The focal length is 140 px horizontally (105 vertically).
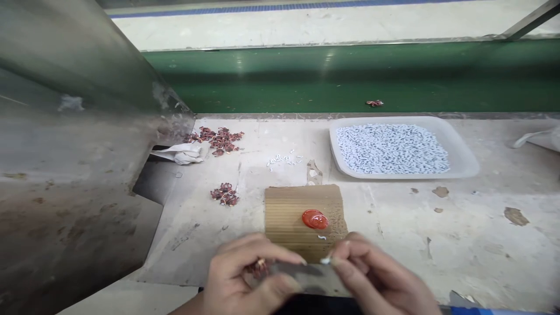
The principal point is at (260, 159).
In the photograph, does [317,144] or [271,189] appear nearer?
[271,189]

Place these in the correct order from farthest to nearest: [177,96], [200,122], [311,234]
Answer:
[200,122] → [177,96] → [311,234]

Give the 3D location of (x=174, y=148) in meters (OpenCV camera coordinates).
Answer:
(-0.159, -0.027, 0.256)

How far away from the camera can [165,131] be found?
0.255m

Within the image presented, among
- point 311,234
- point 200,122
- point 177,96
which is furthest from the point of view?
point 200,122

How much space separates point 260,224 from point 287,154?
0.612ft

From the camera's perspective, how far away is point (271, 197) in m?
0.259

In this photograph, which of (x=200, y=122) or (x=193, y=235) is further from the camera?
(x=200, y=122)

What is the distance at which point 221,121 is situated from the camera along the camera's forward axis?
34.6cm

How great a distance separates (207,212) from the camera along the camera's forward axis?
25.9cm

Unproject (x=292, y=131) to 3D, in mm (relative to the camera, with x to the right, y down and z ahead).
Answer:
(74, -87, 326)

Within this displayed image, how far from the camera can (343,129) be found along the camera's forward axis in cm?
27.7

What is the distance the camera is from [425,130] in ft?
0.889

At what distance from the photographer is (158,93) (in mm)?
230

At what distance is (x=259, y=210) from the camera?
0.255m

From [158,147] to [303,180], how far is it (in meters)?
0.280

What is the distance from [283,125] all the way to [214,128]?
168mm

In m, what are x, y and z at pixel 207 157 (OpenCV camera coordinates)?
(-0.118, -0.006, 0.309)

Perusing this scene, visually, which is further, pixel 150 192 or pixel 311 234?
pixel 150 192

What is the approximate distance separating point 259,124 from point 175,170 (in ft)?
0.774

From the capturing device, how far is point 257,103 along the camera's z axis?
1.534 meters

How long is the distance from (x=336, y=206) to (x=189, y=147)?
31.9 centimetres

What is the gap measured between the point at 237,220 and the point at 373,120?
1.206 feet
